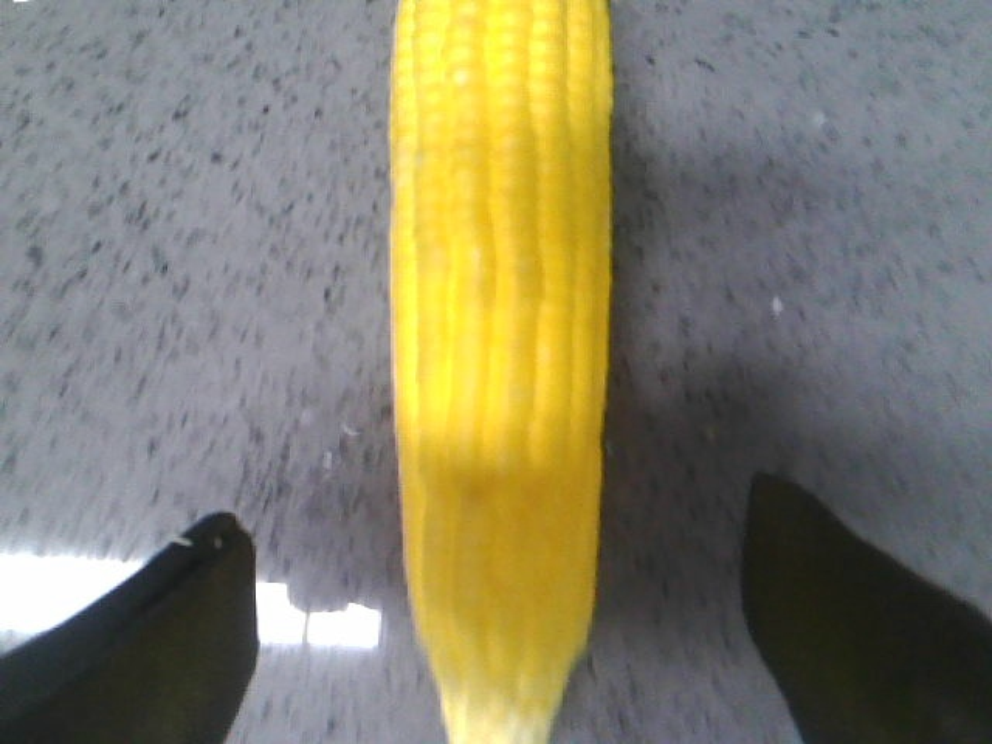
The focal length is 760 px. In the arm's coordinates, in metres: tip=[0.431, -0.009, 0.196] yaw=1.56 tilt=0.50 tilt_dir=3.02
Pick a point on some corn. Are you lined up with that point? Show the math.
Corn: at (501, 81)
Spot straight below the gripper: (498, 540)
Error right in the image ≈ 0.002 m
Error up in the image ≈ 0.091 m
Image right, in the arm's axes = (cos(yaw), sin(yaw)) = (cos(1.56), sin(1.56)) = (0.011, 1.000)
Image up, in the arm's axes = (-sin(yaw), cos(yaw)) = (-1.000, 0.011)
Move = error right · image right + error up · image up = 0.002 · (0.011, 1.000) + 0.091 · (-1.000, 0.011) = (-0.091, 0.003) m
New position = tip + move = (0.431, -0.009) + (-0.091, 0.003) = (0.340, -0.006) m
Distance to move = √((-0.091)² + 0.003²) = 0.091 m
Lined up (within 0.02 m)? 0.091 ≥ 0.02, so no
